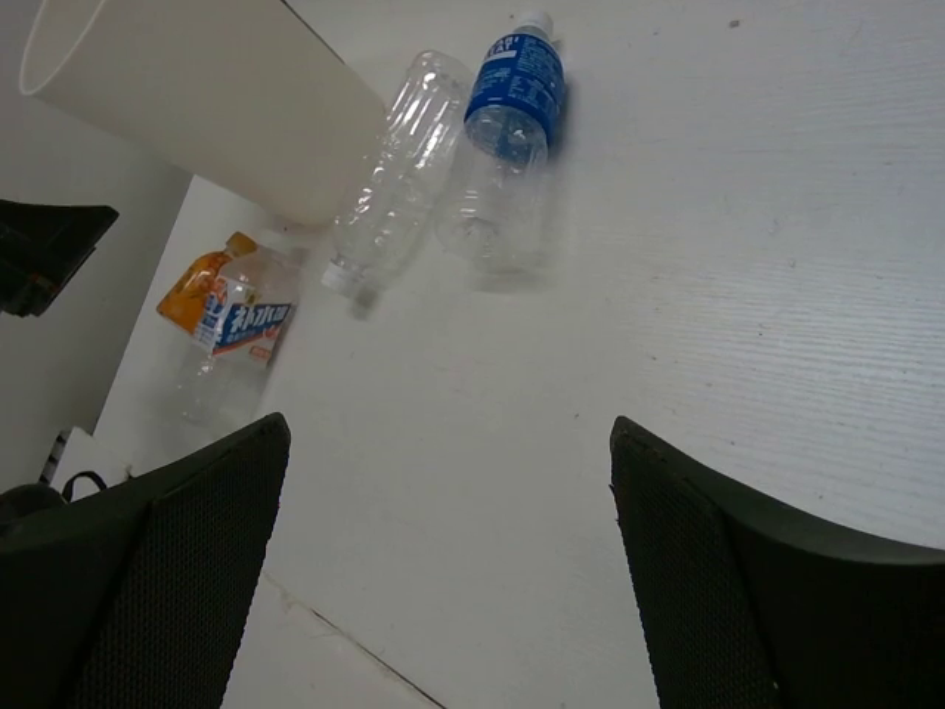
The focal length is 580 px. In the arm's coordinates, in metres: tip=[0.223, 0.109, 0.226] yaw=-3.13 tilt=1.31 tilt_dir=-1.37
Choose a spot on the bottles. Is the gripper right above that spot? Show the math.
Bottles: pixel (510, 141)
Spot straight below the gripper: (685, 509)
Offset right in the image: about -0.085 m
Offset up in the image: about 0.265 m
Image right, in the arm's axes = (cos(yaw), sin(yaw)) = (cos(-3.13), sin(-3.13)) = (-1.000, -0.012)
Image up, in the arm's axes = (-sin(yaw), cos(yaw)) = (0.012, -1.000)
Move = offset right * image right + offset up * image up = -0.085 * (-1.000, -0.012) + 0.265 * (0.012, -1.000) = (0.088, -0.264) m
Goal = tip + move = (0.223, 0.109) + (0.088, -0.264) = (0.311, -0.155) m
Distance to move = sqrt(0.088^2 + (-0.264)^2) = 0.278 m
Lined up (within 0.02 m)? 0.278 >= 0.02, so no
